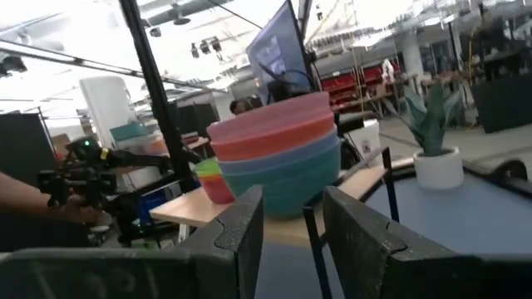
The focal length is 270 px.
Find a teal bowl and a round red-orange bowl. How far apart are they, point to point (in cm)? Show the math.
Teal bowl: pixel (296, 181), depth ≈ 28.2 cm
Round red-orange bowl: pixel (270, 142), depth ≈ 26.8 cm
Gap across the image ≈ 4.9 cm
Depth gap = 28.2 − 26.8 = 1.4 cm
Total distance = √(gap across the image² + depth gap²) = √(4.9² + 1.4²) = 5.1 cm
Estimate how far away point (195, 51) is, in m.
4.30
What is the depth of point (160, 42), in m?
4.24
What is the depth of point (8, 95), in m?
3.62
